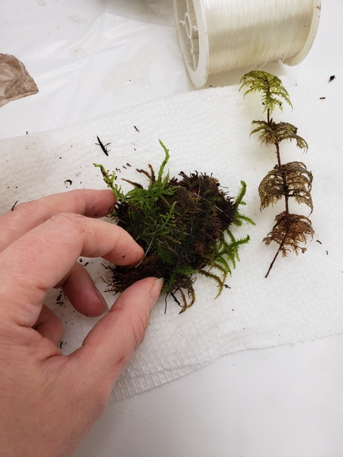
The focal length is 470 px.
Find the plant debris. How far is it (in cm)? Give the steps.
Pixel: (281, 173)
Opposite edges: (266, 72), (296, 254)
Apparent size = sqrt((296 - 266)**2 + (254 - 72)**2) = 184 px
Actual size ~ 9.8 cm
Depth = focal length * actual size / apparent size = 470 * 9.8 / 184 = 25.0 cm
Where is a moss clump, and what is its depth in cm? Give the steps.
Pixel: (178, 230)
Opposite edges: (96, 164), (227, 274)
Apparent size = sqrt((227 - 96)**2 + (274 - 164)**2) = 171 px
Actual size ~ 8.9 cm
Depth = focal length * actual size / apparent size = 470 * 8.9 / 171 = 24.5 cm
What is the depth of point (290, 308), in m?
0.259
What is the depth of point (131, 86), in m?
0.306
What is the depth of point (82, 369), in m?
0.191
